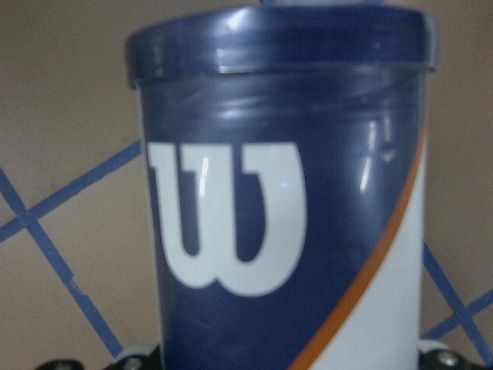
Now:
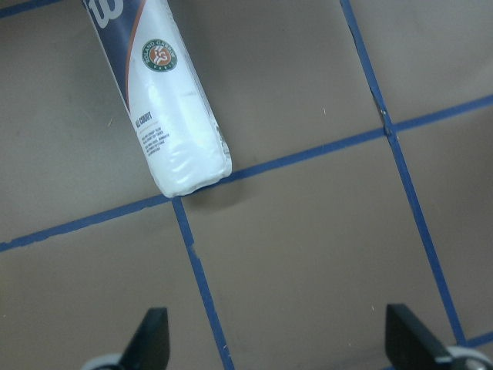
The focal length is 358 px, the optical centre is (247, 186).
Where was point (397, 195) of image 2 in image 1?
hidden
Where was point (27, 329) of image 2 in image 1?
out of view
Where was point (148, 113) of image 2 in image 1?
out of view
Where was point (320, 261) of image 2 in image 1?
hidden
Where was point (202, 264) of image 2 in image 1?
[93, 298]
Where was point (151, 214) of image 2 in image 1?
[4, 252]
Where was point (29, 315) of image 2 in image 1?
out of view
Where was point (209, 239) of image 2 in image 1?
[93, 263]
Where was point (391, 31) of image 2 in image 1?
out of view
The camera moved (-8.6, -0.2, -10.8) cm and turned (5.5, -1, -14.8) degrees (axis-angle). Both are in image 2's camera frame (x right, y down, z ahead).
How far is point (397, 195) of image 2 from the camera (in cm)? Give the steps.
Same point in image 1: hidden, so can't triangulate
Depth ≈ 37.8 cm
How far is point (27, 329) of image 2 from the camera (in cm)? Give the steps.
Same point in image 1: out of view, so can't triangulate
Depth ≈ 36.3 cm
